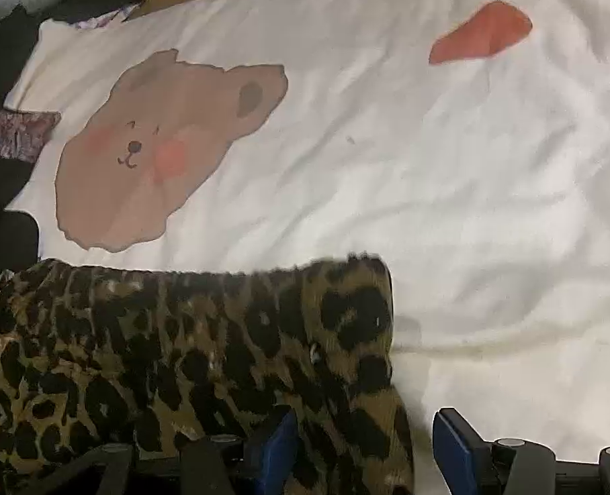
- Find which of the point at (203, 159) and the point at (571, 288) lies farther from the camera.
- I'd go with the point at (203, 159).
- Estimate the camera's range to the point at (481, 278). Measure in mm.
- Depth: 208 mm.
- Where along the depth axis is the point at (152, 342), counting from the camera? Measure in mm.
- The camera is 207 mm from the point at (152, 342).
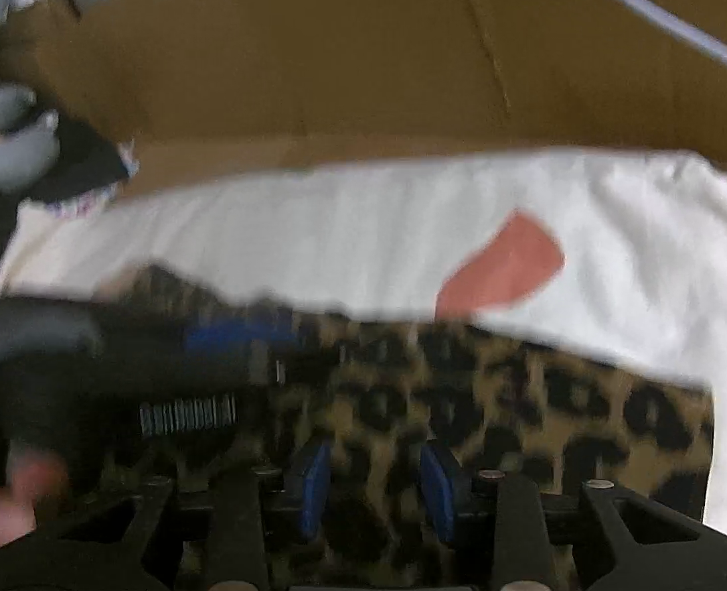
- Find which of the point at (137, 254) and the point at (514, 1) lies farther from the camera.
- I'd go with the point at (137, 254).
- Estimate the camera's range to the point at (593, 59). Measure in mm.
- Depth: 260 mm.
- Where along the depth axis is the point at (449, 268), counting from the camera? Measure in mm.
- The camera is 242 mm from the point at (449, 268).
